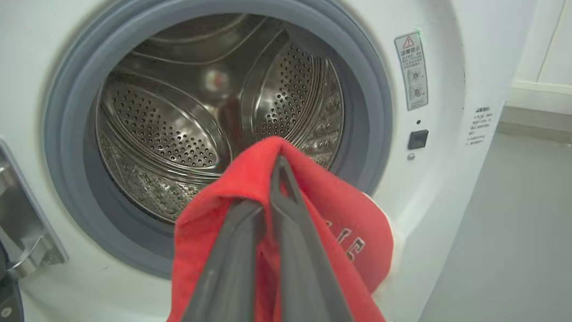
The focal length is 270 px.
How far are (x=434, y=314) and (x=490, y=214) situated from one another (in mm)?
427

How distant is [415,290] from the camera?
18.08 inches

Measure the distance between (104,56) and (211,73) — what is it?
0.400 metres

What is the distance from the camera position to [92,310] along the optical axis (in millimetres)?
302

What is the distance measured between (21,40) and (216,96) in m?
0.438

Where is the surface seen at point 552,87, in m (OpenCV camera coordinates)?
(1.424, -0.389, 1.416)

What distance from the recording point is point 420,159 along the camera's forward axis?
337 millimetres

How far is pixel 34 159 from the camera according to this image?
21.4 cm

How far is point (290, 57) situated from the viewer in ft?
2.019

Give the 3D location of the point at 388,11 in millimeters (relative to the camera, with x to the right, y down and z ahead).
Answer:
(91, -133, 233)

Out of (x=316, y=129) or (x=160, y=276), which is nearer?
(x=160, y=276)

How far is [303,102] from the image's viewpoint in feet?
2.242

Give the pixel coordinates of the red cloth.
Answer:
(340,215)

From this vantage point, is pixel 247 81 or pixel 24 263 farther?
pixel 247 81

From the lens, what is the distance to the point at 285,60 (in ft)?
2.021

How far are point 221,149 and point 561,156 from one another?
1.356 metres

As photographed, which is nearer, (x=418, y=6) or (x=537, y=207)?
(x=418, y=6)

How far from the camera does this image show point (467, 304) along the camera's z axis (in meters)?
0.625
